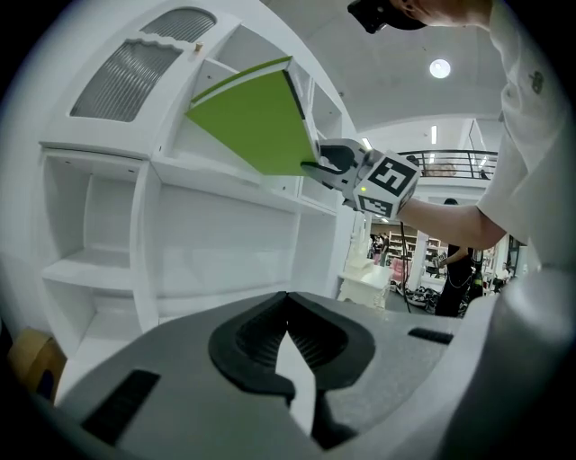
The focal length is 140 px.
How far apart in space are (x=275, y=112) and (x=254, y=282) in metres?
0.672

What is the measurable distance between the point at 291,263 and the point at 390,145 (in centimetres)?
515.2

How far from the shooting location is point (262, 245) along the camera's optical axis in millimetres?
657

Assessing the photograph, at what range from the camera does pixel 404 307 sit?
1.915 meters

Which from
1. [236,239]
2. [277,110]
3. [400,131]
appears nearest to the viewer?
[277,110]

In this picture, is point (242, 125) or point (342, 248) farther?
point (342, 248)

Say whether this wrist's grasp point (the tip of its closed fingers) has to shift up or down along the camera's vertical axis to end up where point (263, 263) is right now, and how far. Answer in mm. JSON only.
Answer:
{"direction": "down", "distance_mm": 123}

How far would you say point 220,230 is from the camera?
514 mm

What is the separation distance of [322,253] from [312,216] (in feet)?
0.693

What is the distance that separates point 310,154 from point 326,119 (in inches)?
29.92

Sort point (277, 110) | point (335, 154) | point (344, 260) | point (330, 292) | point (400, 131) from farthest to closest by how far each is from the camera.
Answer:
point (400, 131)
point (344, 260)
point (330, 292)
point (335, 154)
point (277, 110)

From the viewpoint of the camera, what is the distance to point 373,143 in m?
3.758

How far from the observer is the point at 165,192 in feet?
1.183

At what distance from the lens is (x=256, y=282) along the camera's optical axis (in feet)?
2.131

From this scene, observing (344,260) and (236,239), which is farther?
(344,260)

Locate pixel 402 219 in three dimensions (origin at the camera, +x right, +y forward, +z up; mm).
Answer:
(212, 208, 17)

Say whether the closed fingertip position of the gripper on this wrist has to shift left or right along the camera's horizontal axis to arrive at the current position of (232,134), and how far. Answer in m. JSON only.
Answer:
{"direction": "left", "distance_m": 0.095}

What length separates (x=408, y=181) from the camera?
139 millimetres

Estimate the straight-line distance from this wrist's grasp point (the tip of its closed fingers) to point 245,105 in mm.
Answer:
204

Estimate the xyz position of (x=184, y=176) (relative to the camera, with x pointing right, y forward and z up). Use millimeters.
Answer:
(-256, 279, 131)

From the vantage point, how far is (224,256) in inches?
20.99

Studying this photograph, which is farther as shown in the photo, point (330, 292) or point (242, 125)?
point (330, 292)

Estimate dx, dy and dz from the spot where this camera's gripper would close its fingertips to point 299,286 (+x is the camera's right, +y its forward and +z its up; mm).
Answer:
(58, 664, -290)

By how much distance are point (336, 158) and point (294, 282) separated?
730 mm

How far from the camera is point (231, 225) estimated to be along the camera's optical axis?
0.544 m

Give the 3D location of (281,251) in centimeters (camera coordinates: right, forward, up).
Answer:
(-3.8, 74.4, -12.3)

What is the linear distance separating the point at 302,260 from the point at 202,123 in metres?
0.736
